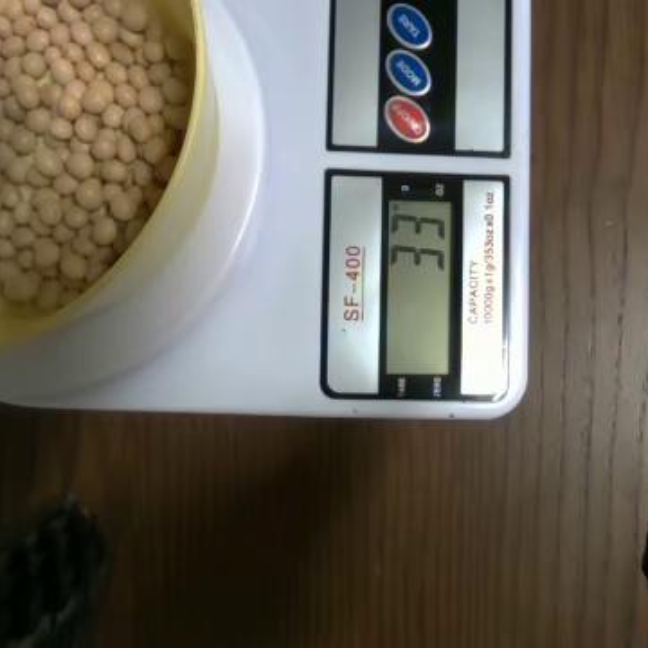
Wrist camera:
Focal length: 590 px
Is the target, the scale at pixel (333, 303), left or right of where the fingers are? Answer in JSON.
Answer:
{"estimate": "left"}
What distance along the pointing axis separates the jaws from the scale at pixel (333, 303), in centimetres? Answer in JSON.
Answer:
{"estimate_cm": 8.8}
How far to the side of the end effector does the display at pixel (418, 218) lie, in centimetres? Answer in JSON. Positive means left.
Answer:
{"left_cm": -1.3}
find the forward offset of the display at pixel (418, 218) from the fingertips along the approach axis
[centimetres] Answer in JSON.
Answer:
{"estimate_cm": 10.2}
